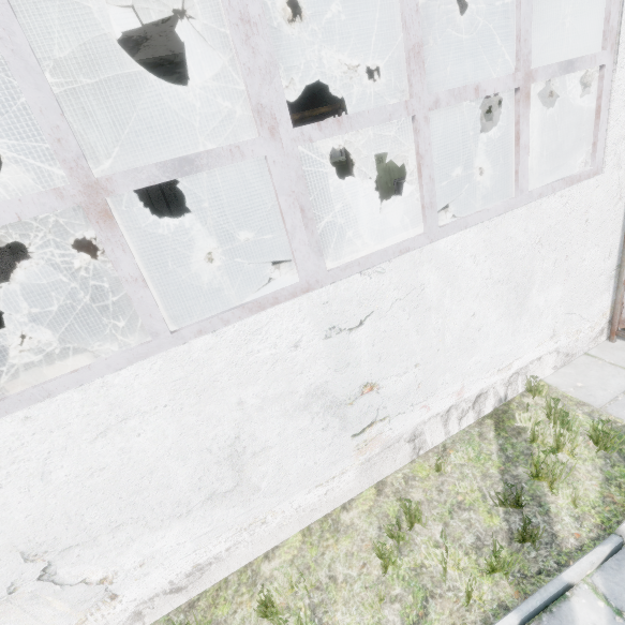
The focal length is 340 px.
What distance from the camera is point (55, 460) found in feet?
8.64

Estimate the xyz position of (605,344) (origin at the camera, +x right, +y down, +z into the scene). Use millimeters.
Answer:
(4645, 509, 5402)

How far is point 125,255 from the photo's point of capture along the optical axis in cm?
244

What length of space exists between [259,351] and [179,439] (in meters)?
1.03

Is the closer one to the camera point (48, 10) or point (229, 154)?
point (229, 154)

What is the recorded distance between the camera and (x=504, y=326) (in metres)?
4.35

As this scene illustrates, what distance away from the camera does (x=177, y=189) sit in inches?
729

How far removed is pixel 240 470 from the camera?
3.37 metres

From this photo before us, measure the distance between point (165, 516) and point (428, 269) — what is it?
137 inches

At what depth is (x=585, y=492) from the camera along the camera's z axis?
11.4 feet

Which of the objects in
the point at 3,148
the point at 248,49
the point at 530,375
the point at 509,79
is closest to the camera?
the point at 248,49

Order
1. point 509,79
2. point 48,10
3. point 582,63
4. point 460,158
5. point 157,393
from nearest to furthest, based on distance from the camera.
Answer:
point 157,393 → point 509,79 → point 582,63 → point 48,10 → point 460,158

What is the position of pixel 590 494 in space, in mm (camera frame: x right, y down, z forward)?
(2887, 1893, 3538)

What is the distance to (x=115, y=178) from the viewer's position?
228 centimetres

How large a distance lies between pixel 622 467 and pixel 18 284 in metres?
22.5

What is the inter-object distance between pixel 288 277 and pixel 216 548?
9140mm

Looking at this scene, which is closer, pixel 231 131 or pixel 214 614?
pixel 214 614

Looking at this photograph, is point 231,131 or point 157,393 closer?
point 157,393

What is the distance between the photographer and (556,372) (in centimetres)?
514

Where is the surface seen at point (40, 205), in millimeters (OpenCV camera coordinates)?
(-1704, -672, 2164)

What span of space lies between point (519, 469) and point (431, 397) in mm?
1249

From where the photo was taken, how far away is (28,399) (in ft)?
8.09

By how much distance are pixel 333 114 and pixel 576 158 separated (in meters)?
12.8
